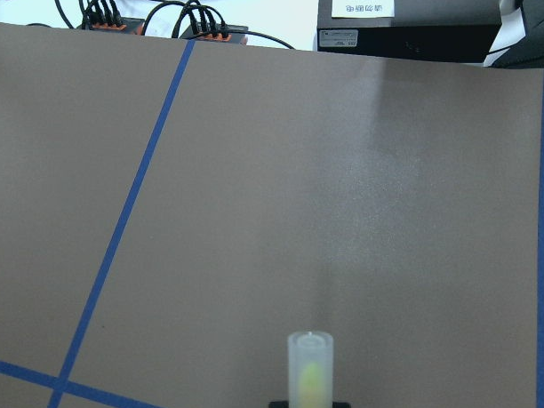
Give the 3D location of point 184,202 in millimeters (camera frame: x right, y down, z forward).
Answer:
(-91, -2, 427)

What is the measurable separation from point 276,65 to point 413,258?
10.44 inches

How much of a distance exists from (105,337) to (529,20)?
618 millimetres

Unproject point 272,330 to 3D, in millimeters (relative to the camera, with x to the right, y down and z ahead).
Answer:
(0, 113, 368)

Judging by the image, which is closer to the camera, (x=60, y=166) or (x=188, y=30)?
(x=60, y=166)

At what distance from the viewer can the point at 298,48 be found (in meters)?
0.613

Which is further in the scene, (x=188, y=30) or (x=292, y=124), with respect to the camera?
(x=188, y=30)

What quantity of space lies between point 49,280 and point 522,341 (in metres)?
0.441

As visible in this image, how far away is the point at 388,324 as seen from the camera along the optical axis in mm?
358

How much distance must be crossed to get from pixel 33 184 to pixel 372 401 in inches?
16.30

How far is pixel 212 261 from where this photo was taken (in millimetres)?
399

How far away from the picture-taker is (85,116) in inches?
19.12

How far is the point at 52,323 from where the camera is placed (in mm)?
397

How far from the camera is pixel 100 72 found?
50.7 cm

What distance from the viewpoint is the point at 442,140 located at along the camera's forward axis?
41.5 centimetres

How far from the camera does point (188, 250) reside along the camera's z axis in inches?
16.02

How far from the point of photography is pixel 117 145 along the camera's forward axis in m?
0.465

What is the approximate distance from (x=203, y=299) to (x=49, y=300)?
0.513 ft

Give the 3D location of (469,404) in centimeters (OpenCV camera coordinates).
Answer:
(15.9, 16.2, 32.7)

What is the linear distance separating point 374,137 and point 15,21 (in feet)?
2.200

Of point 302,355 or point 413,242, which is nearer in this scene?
point 302,355

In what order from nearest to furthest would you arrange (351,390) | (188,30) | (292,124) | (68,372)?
(351,390) < (68,372) < (292,124) < (188,30)

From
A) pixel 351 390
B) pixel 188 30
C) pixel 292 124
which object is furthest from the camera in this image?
pixel 188 30
